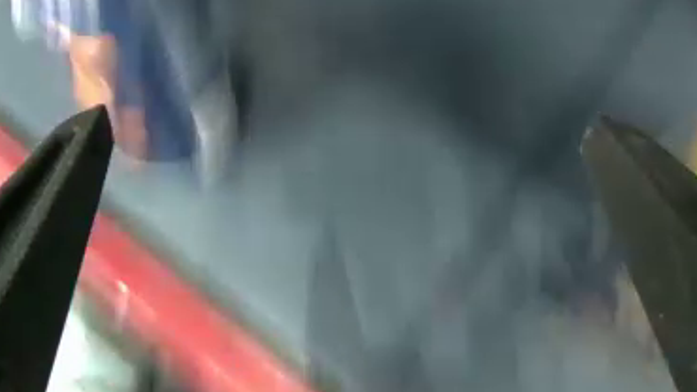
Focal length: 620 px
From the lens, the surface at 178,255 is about eleven inches away.
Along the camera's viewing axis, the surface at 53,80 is twelve inches out.
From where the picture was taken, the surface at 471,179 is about eleven inches away.
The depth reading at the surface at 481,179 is eleven inches.
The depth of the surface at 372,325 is ten inches.
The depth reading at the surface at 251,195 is eleven inches.
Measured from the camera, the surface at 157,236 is eleven inches away.
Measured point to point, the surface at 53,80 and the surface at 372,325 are eight inches apart.
